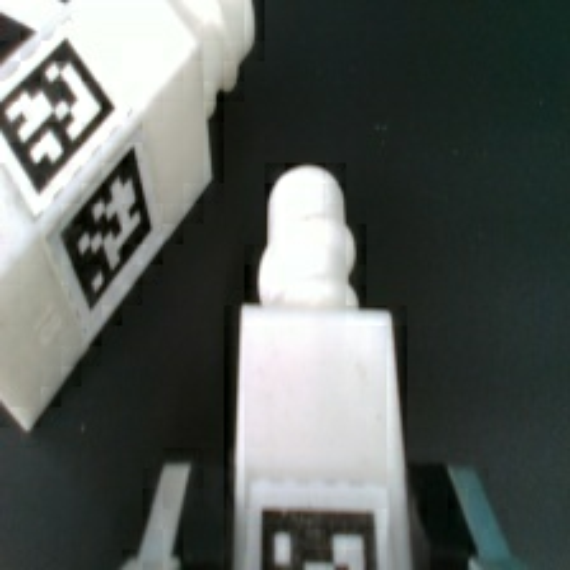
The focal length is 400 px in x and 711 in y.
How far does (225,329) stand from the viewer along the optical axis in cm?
11.1

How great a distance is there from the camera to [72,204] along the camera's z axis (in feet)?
0.287

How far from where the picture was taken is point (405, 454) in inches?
4.12

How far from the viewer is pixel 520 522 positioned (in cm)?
10.2

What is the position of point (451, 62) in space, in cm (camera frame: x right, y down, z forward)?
(6.0, -4.5, 14.9)

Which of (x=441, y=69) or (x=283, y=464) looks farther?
(x=441, y=69)

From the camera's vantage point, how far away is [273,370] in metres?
0.068

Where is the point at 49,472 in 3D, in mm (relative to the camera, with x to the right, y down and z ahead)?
(-58, 26, 97)

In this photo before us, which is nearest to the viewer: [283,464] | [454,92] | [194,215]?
[283,464]

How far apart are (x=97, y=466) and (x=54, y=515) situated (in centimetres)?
1.1

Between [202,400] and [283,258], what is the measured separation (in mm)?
38

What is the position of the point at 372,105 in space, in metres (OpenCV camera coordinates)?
(0.029, -0.034, 0.140)

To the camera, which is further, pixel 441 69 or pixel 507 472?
pixel 441 69

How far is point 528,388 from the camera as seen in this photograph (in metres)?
0.113

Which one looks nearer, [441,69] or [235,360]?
[235,360]

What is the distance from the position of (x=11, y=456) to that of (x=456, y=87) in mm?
150

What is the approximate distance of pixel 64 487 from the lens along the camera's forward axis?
0.315 feet

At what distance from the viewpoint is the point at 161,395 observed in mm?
104

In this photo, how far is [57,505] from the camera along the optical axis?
0.312 ft

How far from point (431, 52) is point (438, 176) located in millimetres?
33

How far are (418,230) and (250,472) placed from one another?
3.21 inches

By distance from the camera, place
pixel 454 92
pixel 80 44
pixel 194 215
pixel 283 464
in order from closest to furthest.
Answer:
pixel 283 464
pixel 80 44
pixel 194 215
pixel 454 92
